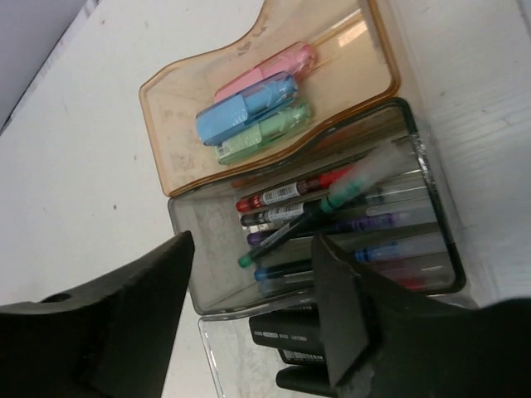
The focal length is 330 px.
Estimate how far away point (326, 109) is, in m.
0.21
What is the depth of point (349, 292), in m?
0.08
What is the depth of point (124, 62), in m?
0.34
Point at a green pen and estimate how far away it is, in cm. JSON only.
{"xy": [275, 128], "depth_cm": 22.4}
